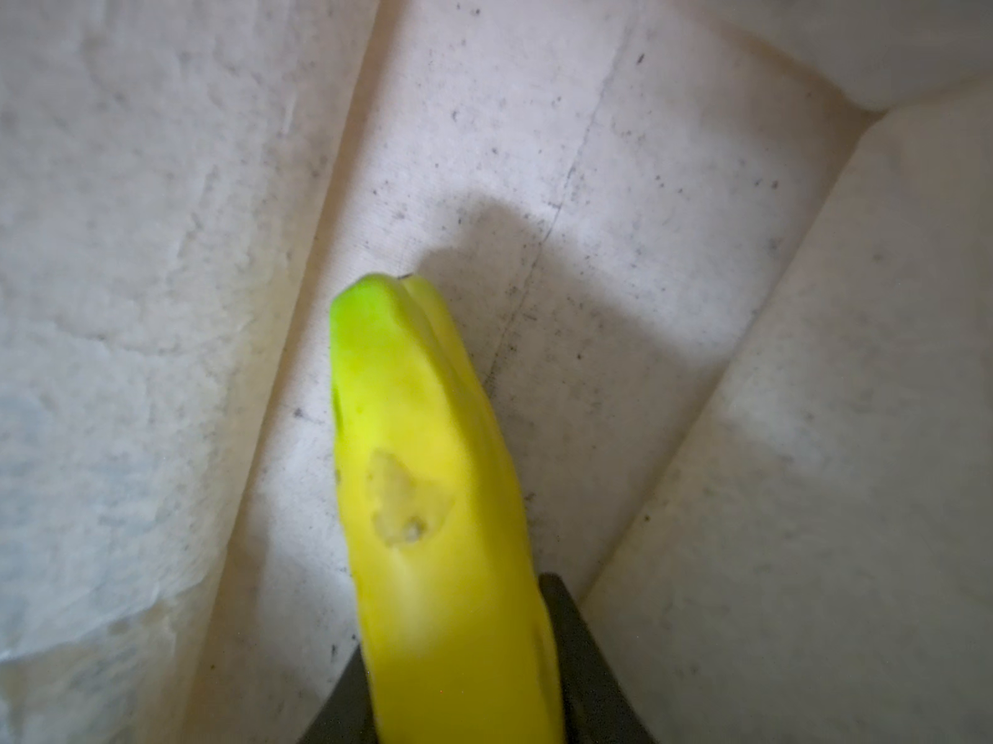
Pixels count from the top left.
gripper tip distance to the wrinkled yellow fruit at (457,639) = 0.040 m
